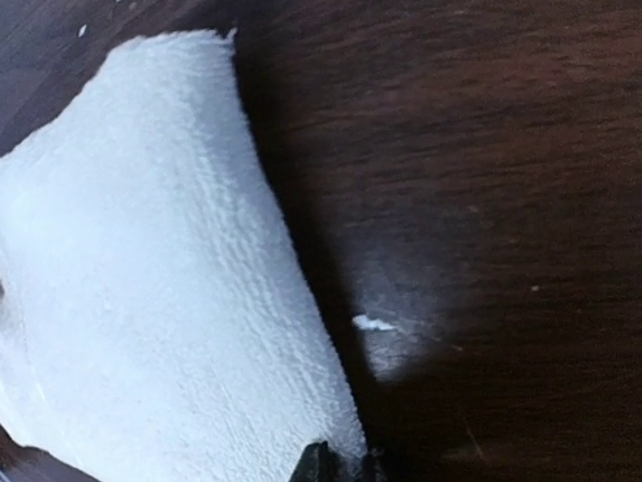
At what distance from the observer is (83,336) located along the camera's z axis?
0.132 meters

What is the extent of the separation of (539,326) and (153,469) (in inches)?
5.23

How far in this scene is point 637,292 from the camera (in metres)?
0.062

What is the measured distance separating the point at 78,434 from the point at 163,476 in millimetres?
58

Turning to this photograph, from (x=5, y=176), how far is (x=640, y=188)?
0.189 m

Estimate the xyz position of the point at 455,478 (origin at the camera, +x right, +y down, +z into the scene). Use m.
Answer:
(0.029, 0.053, 0.085)

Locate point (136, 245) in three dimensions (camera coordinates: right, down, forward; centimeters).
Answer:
(-4.7, 0.1, 10.6)

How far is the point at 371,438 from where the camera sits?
0.093 m

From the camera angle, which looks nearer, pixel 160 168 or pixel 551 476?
pixel 551 476

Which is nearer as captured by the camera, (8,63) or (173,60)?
(173,60)

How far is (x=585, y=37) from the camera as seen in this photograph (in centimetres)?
5.8

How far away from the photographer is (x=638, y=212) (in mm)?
60

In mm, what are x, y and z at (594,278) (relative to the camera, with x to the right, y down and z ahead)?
(46, 7, 65)

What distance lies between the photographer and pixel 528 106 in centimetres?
6.5

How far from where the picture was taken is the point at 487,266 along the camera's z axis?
2.92 inches

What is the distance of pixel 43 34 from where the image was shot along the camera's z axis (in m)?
0.130

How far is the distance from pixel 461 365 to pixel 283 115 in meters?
0.061

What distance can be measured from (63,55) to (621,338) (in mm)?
174

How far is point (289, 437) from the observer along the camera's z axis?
0.096 metres

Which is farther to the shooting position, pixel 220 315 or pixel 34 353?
pixel 34 353

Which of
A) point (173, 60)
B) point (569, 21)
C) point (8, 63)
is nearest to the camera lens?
point (569, 21)

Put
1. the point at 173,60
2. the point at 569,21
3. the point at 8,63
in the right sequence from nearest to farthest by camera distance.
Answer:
the point at 569,21 → the point at 173,60 → the point at 8,63

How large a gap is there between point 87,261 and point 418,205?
0.098 m
